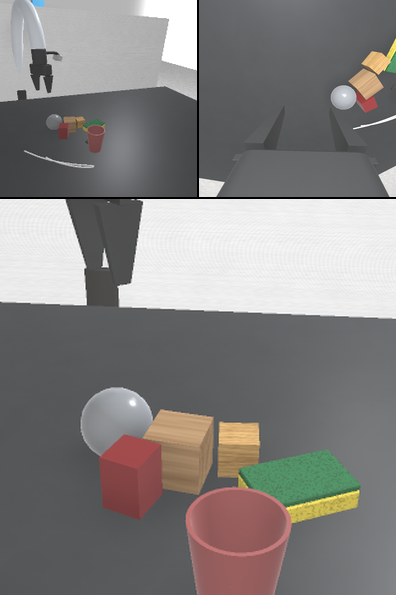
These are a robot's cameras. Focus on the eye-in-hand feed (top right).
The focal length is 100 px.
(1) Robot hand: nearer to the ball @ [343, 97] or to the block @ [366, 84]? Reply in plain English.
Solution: Of the ball @ [343, 97] and the block @ [366, 84], the manipulator's fingertips sit nearer to the ball.
